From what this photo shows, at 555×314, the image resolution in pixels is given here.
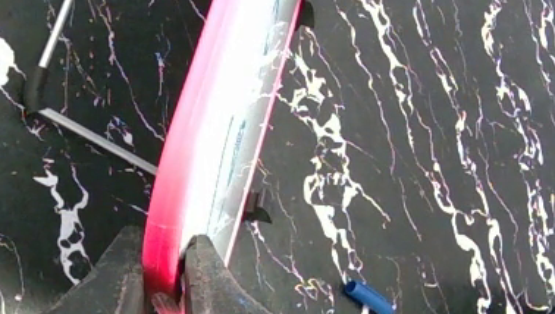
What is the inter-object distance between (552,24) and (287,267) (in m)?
0.471

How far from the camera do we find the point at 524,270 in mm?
626

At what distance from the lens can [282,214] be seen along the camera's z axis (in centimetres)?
43.9

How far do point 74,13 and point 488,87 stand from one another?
1.371 ft

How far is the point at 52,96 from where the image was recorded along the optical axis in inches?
13.43

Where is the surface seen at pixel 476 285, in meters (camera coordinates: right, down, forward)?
(0.166, 0.110, 0.574)

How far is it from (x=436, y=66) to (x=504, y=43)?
0.120 m

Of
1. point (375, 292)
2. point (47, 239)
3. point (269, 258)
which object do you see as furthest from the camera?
point (375, 292)

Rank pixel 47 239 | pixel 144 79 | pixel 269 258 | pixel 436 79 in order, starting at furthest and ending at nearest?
1. pixel 436 79
2. pixel 269 258
3. pixel 144 79
4. pixel 47 239

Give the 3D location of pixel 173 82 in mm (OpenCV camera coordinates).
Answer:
(-66, -47, 399)

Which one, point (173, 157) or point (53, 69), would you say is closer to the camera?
point (173, 157)

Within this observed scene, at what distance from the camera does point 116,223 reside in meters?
0.356

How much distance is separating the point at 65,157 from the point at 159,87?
0.079 meters

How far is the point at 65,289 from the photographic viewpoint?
0.329 meters

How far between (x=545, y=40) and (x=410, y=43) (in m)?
0.230

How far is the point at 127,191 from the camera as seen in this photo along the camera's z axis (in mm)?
364

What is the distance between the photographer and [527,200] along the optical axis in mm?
648

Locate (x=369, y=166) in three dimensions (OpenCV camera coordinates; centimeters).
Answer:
(6.8, 0.7, 50.6)

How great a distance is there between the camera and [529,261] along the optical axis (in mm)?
633

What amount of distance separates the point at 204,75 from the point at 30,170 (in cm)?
24.5

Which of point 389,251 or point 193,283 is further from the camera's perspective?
point 389,251

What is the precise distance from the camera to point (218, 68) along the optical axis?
11.3 centimetres

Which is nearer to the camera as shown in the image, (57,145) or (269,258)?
(57,145)
